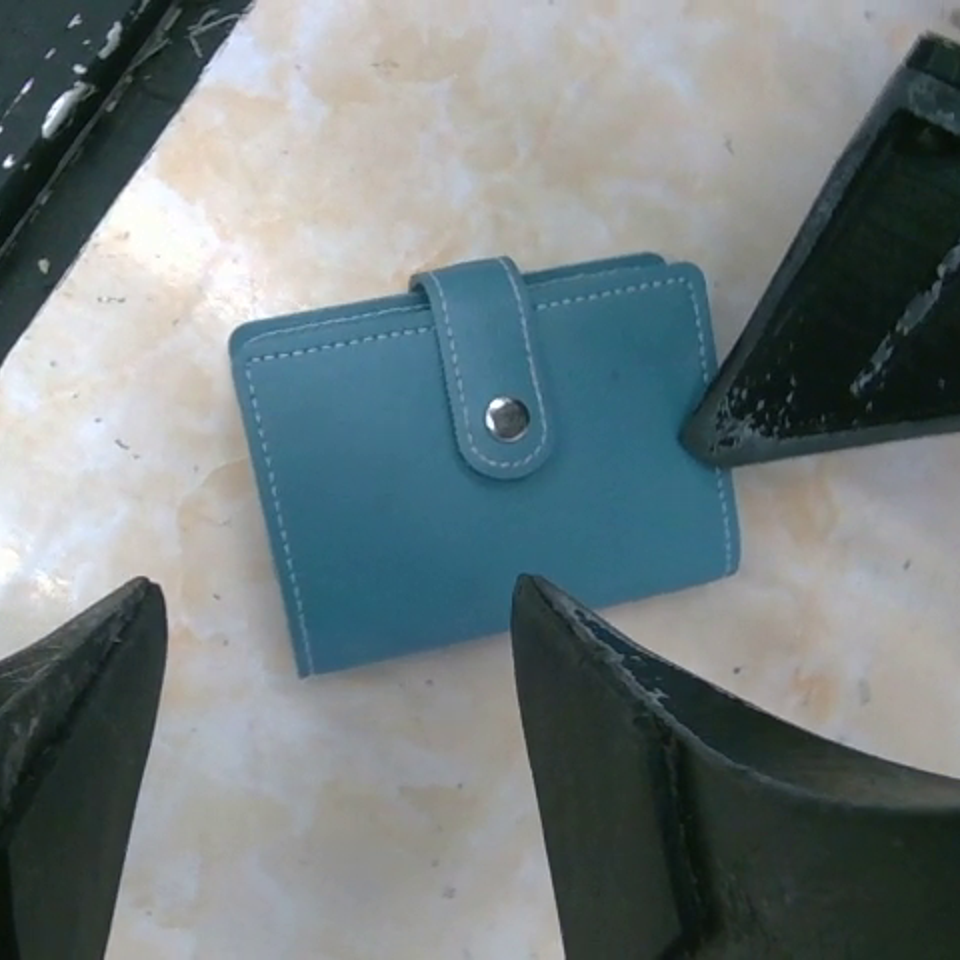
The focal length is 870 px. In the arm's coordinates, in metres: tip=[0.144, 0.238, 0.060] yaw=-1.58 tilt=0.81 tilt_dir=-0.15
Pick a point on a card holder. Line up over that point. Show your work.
Card holder: pixel (469, 409)
Where the gripper would land: (314, 570)
Error right in the picture ≈ 0.031 m
Error up in the picture ≈ 0.034 m
Picture right, in the arm's axes = (cos(yaw), sin(yaw)) = (cos(-1.58), sin(-1.58)) = (-0.009, -1.000)
Picture up, in the arm's axes = (-sin(yaw), cos(yaw)) = (1.000, -0.009)
Move = error right × picture right + error up × picture up = 0.031 × (-0.009, -1.000) + 0.034 × (1.000, -0.009) = (0.034, -0.031) m
New position = tip + move = (0.144, 0.238) + (0.034, -0.031) = (0.178, 0.207) m
Distance to move = √(0.034² + (-0.031)²) = 0.046 m
Already lined up (within 0.02 m)? 0.046 ≥ 0.02, so no
